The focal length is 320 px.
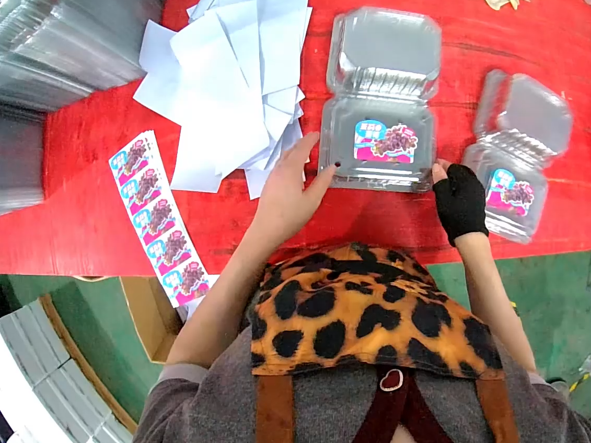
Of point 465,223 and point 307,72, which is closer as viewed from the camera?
point 465,223

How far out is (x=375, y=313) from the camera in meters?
0.244

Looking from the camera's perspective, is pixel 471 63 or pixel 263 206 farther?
pixel 471 63

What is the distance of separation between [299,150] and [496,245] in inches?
16.45

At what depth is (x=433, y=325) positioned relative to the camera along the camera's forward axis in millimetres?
228

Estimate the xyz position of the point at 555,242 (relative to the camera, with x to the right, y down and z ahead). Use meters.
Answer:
(0.535, 0.042, 0.504)

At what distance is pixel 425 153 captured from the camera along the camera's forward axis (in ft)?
1.462

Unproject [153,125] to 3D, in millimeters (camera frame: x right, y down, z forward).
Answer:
(-289, -183, 565)

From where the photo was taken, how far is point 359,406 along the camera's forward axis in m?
0.179

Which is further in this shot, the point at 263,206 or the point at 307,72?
the point at 307,72

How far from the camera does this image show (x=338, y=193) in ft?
1.808

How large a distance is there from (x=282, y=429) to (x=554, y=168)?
2.223 ft

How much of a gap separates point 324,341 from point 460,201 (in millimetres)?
294

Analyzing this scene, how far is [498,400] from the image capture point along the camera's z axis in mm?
169

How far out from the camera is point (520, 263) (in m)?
1.463

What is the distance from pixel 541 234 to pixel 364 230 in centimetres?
37.1

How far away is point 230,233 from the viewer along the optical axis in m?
0.557

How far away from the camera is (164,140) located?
564 mm

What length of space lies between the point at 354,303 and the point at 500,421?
149 millimetres

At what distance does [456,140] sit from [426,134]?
0.118m

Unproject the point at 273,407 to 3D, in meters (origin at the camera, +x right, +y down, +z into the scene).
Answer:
(-0.021, 0.120, 0.186)
